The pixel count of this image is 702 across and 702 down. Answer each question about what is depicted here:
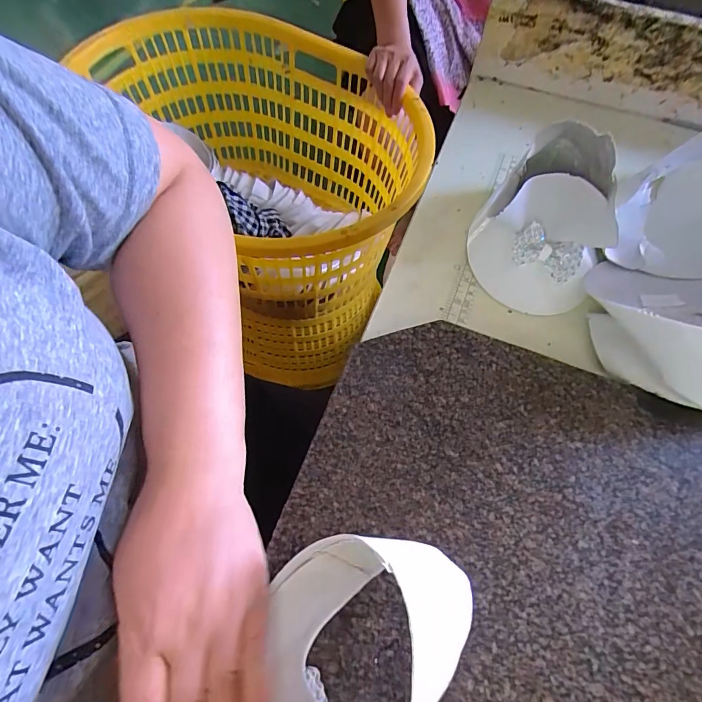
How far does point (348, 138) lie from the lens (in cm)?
89.6

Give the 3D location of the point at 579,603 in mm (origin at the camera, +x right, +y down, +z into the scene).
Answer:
(135, 149, 249)

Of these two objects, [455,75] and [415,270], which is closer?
[415,270]

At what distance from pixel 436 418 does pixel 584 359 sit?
14.2 centimetres

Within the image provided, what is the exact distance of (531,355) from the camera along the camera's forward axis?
0.32 metres

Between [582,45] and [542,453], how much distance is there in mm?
458

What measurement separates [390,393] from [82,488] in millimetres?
192

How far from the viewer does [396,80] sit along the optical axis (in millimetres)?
751

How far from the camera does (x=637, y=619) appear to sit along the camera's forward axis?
24.6cm

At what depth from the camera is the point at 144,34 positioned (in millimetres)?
810

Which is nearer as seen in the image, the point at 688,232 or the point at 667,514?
the point at 667,514

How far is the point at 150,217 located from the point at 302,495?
7.88 inches

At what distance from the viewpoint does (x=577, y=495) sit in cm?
27.6

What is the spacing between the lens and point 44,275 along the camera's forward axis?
20.9 centimetres

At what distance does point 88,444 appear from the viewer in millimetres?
201

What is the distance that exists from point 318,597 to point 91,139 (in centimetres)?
27.9

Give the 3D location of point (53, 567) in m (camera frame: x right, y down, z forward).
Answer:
(-0.133, 0.097, 0.189)

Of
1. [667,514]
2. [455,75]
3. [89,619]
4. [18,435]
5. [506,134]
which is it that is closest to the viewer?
[18,435]

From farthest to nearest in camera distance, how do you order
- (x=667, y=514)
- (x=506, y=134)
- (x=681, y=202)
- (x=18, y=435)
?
1. (x=506, y=134)
2. (x=681, y=202)
3. (x=667, y=514)
4. (x=18, y=435)

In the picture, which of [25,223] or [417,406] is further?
[417,406]

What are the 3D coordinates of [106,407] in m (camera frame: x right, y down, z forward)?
(-0.124, 0.029, 0.213)

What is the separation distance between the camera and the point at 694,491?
279 millimetres

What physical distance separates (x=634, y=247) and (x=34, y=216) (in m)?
0.44
